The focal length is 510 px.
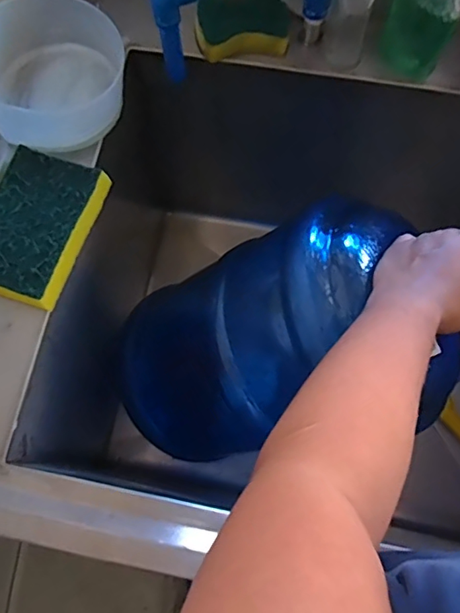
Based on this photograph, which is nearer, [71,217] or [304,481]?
[304,481]

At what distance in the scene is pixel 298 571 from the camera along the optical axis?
18.8 centimetres

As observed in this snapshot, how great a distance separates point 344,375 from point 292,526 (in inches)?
4.52

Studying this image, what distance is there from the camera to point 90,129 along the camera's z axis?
0.53 m

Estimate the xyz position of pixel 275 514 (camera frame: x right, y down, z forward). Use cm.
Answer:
(1.9, 8.9, 21.8)

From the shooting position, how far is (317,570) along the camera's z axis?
0.620ft

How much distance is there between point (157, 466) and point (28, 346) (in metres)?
0.37

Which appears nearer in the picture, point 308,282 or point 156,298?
point 308,282

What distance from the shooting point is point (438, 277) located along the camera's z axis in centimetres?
41.3

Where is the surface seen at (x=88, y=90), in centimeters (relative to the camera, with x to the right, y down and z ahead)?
(-15.0, -22.8, 53.1)

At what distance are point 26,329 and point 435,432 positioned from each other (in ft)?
2.10

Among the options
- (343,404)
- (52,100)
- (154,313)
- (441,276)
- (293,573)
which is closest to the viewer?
(293,573)

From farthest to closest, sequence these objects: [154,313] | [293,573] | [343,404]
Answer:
[154,313], [343,404], [293,573]

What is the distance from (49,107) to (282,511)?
46.4cm

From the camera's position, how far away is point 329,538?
8.06 inches

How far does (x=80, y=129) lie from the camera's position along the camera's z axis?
52.3cm

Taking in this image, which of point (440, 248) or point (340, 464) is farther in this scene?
point (440, 248)

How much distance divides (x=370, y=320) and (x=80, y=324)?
0.37 m

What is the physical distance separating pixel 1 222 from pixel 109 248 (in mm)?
391

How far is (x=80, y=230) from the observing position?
0.48 meters

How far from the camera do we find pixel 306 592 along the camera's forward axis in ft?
0.59

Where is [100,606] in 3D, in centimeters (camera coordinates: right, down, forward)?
(-26.2, 60.7, 102.4)

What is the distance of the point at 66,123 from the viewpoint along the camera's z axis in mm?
516
